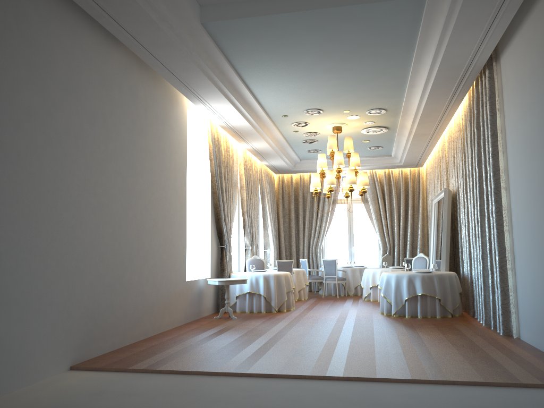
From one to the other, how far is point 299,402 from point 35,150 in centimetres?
360

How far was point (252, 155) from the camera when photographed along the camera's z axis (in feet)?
45.3

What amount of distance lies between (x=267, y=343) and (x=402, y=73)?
5056 millimetres

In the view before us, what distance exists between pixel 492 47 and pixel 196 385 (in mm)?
5848

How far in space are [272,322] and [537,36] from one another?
6041 mm

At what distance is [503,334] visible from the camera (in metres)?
6.95

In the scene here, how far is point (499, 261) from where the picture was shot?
7069 millimetres

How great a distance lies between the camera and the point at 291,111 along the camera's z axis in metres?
10.2

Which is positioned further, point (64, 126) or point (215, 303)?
point (215, 303)

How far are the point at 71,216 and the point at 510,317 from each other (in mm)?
6184

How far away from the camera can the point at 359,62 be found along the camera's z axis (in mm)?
7684

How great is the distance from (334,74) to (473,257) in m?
4.31

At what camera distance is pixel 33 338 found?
4.74 m

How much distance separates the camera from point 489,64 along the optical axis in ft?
24.3

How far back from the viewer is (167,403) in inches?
159

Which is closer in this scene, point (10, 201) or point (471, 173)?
point (10, 201)

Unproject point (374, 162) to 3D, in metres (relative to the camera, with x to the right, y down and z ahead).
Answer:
(3.29, -1.32, 15.16)

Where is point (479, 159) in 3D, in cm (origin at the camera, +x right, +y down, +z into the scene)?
(357, -76, 809)

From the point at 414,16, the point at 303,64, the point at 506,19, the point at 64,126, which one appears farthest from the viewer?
the point at 303,64

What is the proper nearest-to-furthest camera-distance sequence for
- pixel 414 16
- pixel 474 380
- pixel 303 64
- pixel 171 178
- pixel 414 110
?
pixel 474 380, pixel 414 16, pixel 303 64, pixel 171 178, pixel 414 110

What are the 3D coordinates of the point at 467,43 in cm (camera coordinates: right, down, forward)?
(268, -219, 645)

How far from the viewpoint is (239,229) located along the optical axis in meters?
13.0

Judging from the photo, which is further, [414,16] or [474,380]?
[414,16]
